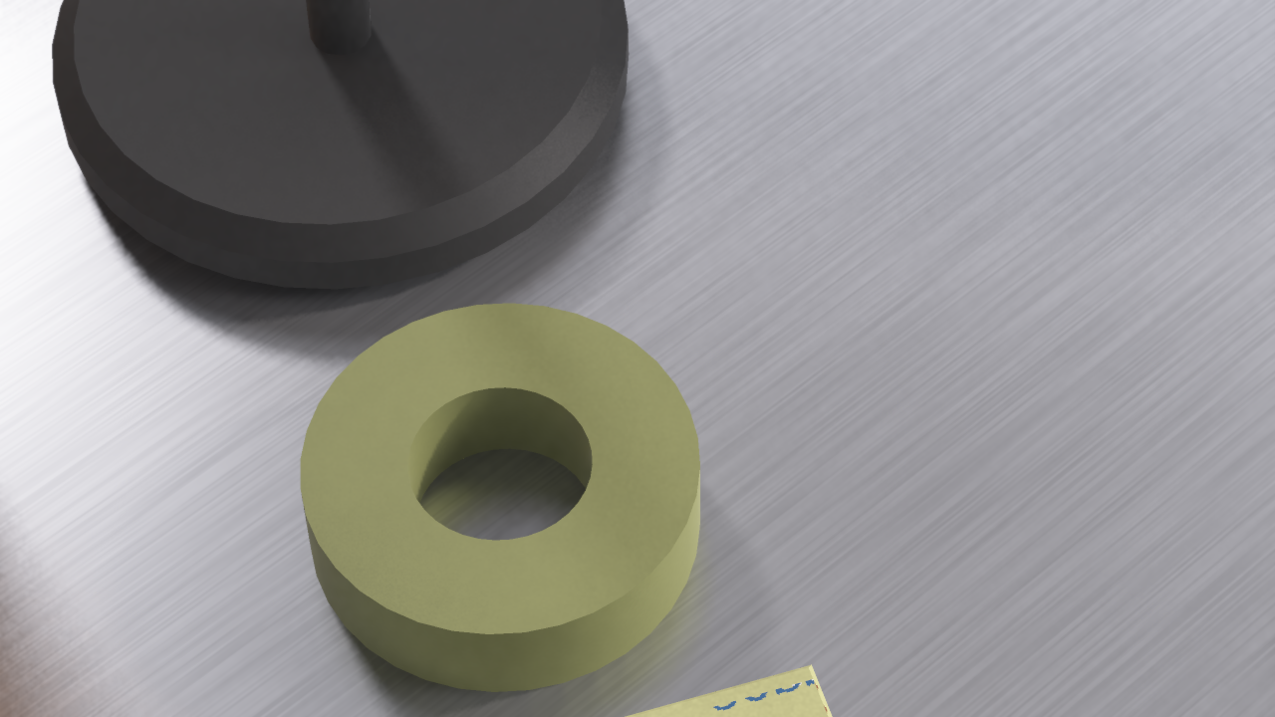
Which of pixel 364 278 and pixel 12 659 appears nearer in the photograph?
pixel 12 659

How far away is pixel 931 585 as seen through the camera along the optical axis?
56.1 cm

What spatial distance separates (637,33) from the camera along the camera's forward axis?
0.64 metres

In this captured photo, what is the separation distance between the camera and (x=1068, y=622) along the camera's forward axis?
556 mm

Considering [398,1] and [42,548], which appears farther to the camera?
[398,1]

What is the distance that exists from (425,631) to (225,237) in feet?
0.31

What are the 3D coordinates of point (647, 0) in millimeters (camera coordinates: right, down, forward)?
(2, -72, 644)

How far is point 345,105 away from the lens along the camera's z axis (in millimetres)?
604

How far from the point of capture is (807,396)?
0.58 metres

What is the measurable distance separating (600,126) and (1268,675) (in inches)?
6.39

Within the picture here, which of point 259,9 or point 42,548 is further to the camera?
point 259,9

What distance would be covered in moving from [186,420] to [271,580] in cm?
3.9

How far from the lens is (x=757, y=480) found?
1.886 feet

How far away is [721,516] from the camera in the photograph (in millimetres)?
570

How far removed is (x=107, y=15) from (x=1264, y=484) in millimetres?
237

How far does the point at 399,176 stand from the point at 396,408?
0.05m

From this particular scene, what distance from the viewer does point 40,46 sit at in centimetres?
63.8

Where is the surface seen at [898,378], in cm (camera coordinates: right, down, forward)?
(4.8, 0.4, 58.8)

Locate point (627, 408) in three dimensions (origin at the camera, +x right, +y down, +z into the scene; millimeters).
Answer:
(-2, 9, 561)

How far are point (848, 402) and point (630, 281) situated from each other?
0.160 feet

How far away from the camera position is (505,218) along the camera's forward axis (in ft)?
1.96
